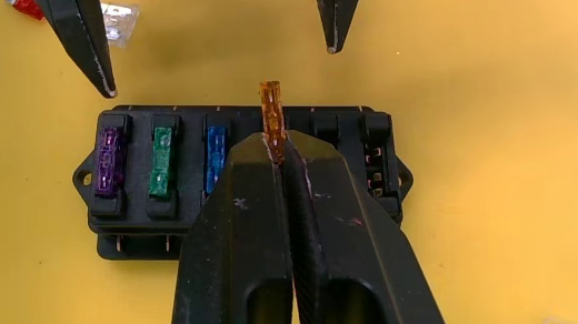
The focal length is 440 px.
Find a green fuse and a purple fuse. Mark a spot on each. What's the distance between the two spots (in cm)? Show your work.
Green fuse: pixel (163, 151), depth: about 13.6 cm
Purple fuse: pixel (109, 170), depth: about 13.3 cm
Gap in the image plane: about 1.7 cm
Depth gap = 13.6 - 13.3 = 0.3 cm
Straight-line distance = sqrt(gap in the image plane^2 + depth gap^2) = sqrt(1.7^2 + 0.3^2) = 1.7 cm
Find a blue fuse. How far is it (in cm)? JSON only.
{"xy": [216, 132], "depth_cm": 13.9}
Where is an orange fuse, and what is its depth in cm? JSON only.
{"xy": [275, 131], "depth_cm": 9.3}
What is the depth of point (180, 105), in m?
0.151
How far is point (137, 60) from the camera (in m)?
0.166
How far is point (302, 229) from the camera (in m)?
0.067
